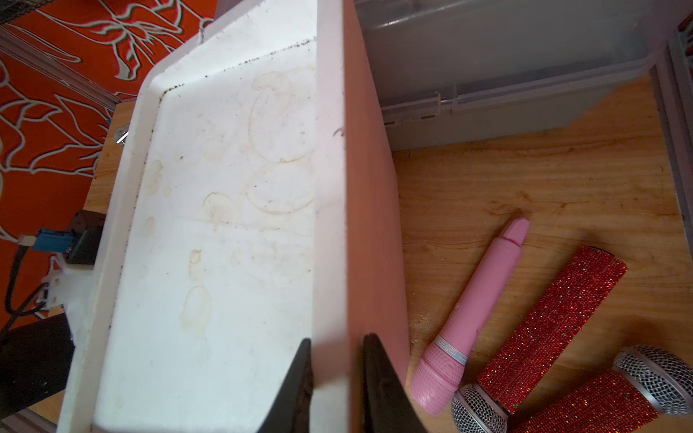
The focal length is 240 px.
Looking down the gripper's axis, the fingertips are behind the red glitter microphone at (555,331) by 11 cm.
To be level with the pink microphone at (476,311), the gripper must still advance 14 cm.
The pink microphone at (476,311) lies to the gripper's right.
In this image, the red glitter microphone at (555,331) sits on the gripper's right.
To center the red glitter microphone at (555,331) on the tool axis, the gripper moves 22 cm to the right and 12 cm down.
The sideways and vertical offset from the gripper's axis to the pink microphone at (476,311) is 15 cm to the right and 13 cm down.
